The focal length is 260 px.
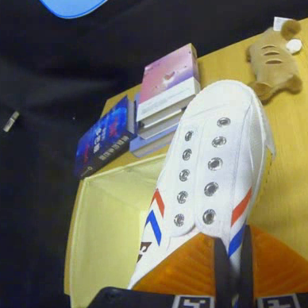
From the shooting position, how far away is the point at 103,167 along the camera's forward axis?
29.15 inches

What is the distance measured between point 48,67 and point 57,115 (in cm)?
27.0

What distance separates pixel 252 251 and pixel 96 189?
1.146 feet

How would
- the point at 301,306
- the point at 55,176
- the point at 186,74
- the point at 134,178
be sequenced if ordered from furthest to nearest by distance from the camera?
1. the point at 55,176
2. the point at 186,74
3. the point at 134,178
4. the point at 301,306

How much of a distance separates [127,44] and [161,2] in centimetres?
20.2

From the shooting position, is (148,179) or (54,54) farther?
(54,54)

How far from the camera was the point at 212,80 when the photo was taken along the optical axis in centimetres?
66.1

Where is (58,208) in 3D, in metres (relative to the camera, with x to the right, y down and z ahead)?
(-0.426, 0.276, 1.066)

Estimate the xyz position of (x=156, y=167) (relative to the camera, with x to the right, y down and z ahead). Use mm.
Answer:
(3, 22, 378)

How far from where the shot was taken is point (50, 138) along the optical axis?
114.5 centimetres

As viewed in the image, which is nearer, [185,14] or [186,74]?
[186,74]

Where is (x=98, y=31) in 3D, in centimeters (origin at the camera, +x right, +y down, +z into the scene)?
(-20.9, -43.3, 74.8)

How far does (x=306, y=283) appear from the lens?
0.076m

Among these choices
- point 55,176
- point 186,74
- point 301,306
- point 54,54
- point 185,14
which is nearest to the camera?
point 301,306

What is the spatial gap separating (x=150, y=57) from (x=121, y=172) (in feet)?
1.903

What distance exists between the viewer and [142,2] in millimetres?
643

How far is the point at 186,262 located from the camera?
11.1 cm

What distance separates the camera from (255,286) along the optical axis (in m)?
0.083

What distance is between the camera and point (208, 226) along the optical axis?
0.137 meters

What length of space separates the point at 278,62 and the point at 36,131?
1.032 meters

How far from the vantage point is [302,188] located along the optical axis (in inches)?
14.14

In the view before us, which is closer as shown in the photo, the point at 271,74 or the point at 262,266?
the point at 262,266

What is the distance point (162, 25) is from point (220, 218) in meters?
0.748
